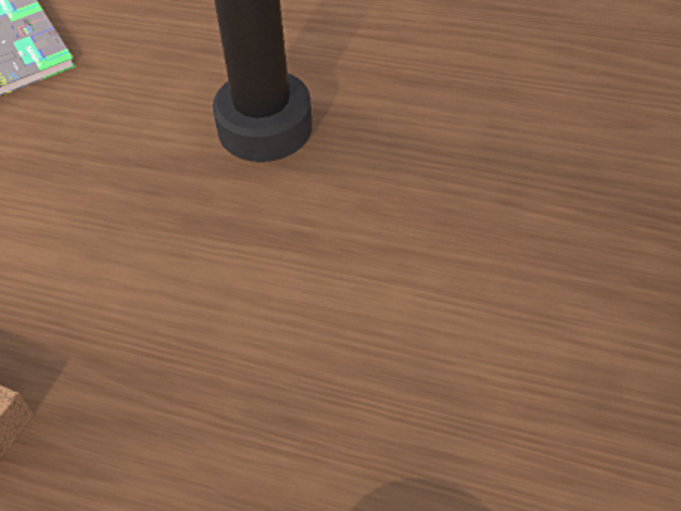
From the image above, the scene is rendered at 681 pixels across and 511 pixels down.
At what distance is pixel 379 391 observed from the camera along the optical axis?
513 mm

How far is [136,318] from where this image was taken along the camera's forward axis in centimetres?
54.9

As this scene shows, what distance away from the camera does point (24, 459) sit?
491mm

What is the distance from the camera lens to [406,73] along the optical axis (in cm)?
68.6

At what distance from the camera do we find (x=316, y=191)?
611 mm

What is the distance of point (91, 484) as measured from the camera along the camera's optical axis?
18.92 inches

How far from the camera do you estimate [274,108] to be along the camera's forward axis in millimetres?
607

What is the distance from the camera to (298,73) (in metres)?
0.69

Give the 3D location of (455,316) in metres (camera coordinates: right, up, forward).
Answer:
(0.074, -0.040, 0.543)

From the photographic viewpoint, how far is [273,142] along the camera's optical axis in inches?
24.03
